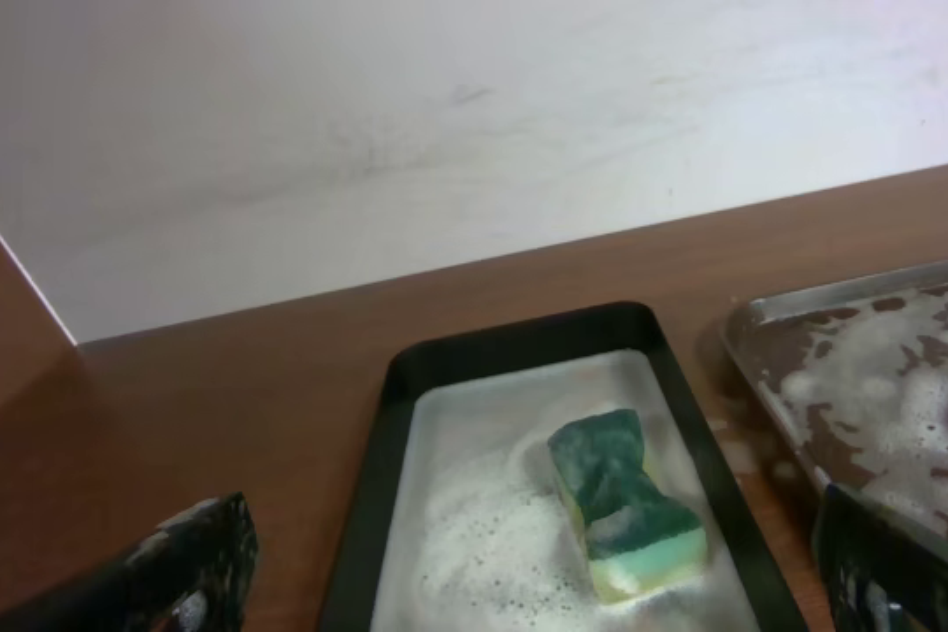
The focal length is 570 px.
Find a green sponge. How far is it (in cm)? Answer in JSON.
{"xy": [639, 532], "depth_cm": 24.8}
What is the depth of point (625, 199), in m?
0.608
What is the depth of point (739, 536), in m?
0.256
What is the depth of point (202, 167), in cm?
56.8
